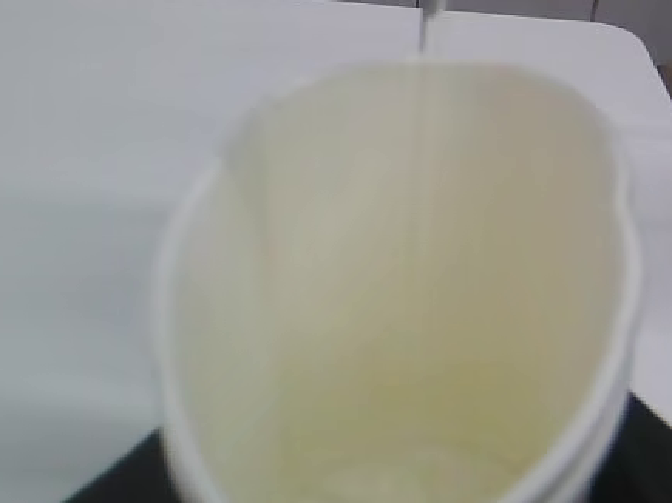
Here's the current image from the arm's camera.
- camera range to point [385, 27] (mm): 449
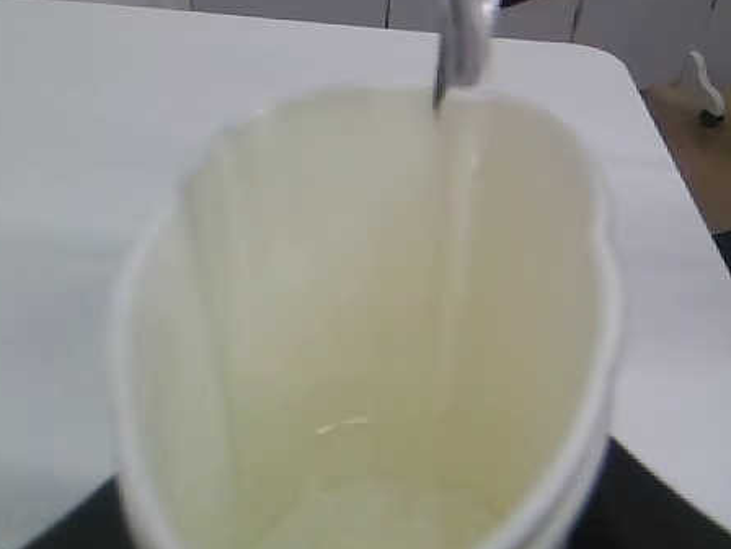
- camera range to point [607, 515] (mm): 80
